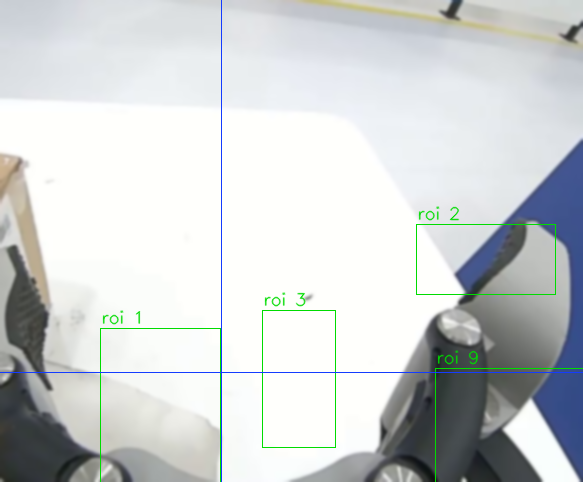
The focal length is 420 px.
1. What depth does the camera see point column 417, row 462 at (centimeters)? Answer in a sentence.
The distance between the lens and point column 417, row 462 is 6.7 centimetres.
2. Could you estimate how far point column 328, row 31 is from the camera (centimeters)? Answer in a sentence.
Point column 328, row 31 lies at roughly 256.4 centimetres from the camera.
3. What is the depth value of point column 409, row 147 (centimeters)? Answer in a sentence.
The distance between the lens and point column 409, row 147 is 193.0 centimetres.
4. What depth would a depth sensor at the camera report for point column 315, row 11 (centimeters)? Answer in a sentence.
The distance between the lens and point column 315, row 11 is 269.8 centimetres.
